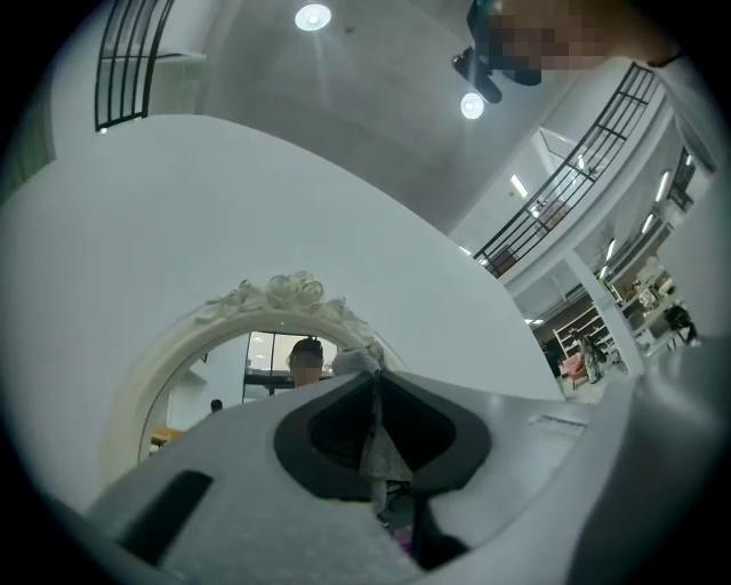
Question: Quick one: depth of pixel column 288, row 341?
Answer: About 29.0 cm.

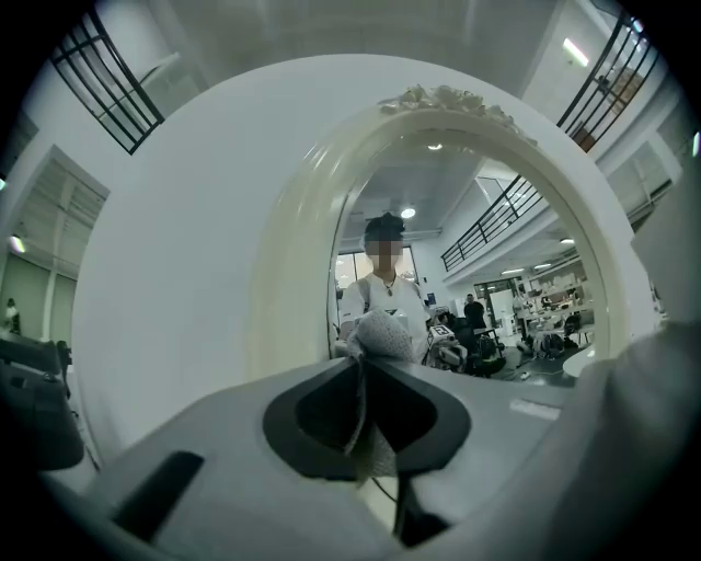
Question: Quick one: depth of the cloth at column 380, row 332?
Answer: About 10.7 cm.

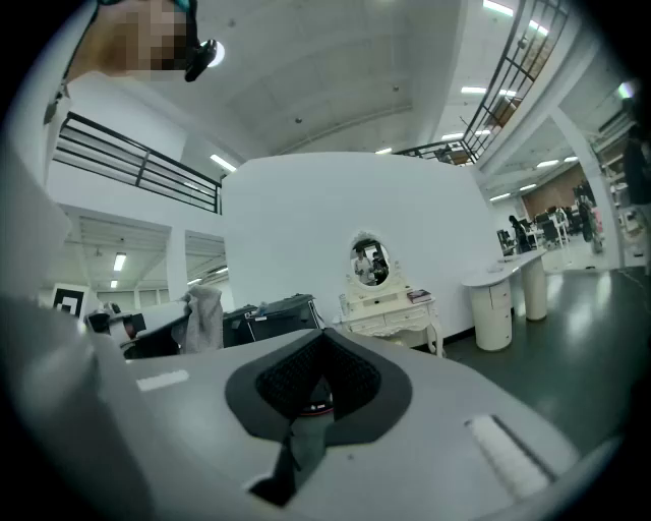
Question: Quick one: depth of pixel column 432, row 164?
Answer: About 161.4 cm.

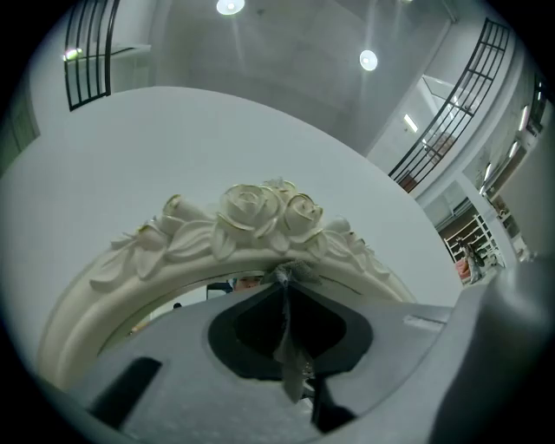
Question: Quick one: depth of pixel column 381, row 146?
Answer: About 327.8 cm.

